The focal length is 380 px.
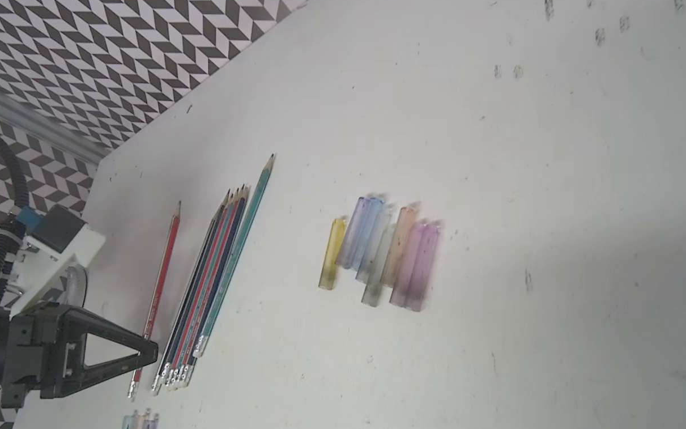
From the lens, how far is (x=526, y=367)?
16.6cm

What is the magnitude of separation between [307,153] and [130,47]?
37.9cm

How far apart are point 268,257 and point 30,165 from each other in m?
0.642

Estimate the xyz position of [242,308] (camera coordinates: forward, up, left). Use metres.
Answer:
(0.308, -0.075, 0.084)

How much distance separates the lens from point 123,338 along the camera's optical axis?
0.322 metres

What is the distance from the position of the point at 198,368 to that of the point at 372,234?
0.636 feet

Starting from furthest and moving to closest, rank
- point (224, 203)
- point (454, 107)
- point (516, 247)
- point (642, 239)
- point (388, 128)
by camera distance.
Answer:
1. point (224, 203)
2. point (388, 128)
3. point (454, 107)
4. point (516, 247)
5. point (642, 239)

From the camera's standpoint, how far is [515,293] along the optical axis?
18.4 cm

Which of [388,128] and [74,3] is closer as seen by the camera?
[388,128]

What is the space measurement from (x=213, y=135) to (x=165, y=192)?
101mm

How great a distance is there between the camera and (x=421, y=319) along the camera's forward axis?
0.206m

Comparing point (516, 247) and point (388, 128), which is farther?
point (388, 128)

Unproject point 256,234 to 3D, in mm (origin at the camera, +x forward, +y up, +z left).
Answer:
(337, -19, 77)

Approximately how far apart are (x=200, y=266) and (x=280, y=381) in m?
0.164

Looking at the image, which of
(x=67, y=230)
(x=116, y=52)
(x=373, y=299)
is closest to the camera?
(x=373, y=299)

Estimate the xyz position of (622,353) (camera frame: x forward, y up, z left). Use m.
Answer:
(0.149, -0.052, -0.112)

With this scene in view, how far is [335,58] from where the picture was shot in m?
0.374

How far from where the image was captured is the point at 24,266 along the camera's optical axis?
11.72 inches

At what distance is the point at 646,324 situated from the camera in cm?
14.9

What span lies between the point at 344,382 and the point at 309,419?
3.4 centimetres

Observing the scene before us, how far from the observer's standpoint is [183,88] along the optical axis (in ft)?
1.980

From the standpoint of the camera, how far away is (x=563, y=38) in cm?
23.2

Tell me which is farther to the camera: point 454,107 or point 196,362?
point 196,362
